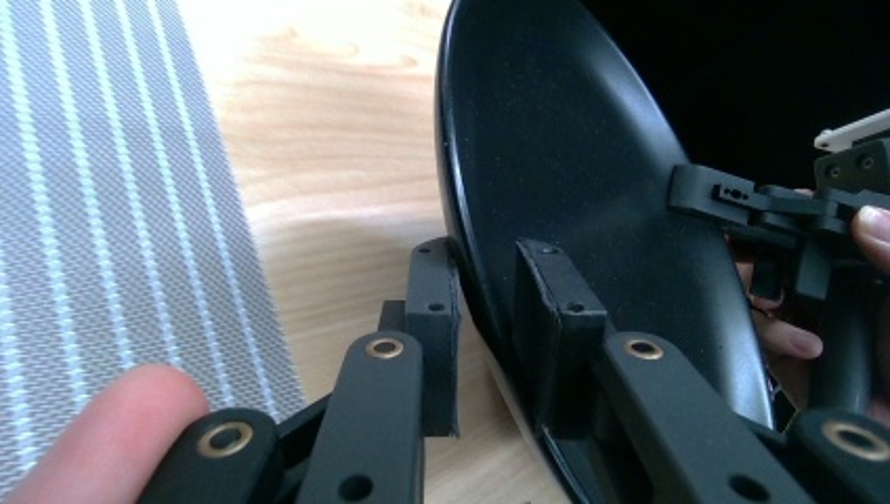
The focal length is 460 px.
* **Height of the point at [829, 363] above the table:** 11 cm
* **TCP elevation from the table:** 10 cm
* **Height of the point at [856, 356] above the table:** 13 cm
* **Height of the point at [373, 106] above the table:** 0 cm
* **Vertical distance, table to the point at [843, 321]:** 13 cm
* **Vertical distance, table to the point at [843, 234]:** 15 cm
